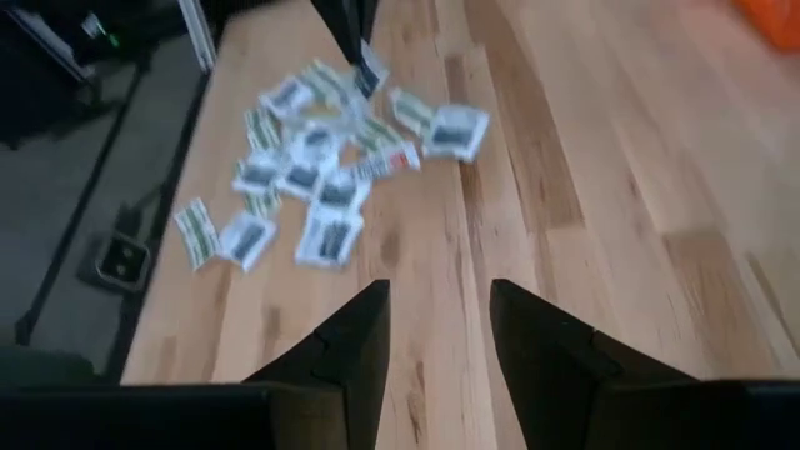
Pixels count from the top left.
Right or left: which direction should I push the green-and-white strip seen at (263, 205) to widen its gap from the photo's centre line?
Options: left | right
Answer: left
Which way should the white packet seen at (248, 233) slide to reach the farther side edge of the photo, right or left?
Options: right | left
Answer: right
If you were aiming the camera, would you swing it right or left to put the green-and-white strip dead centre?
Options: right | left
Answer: left
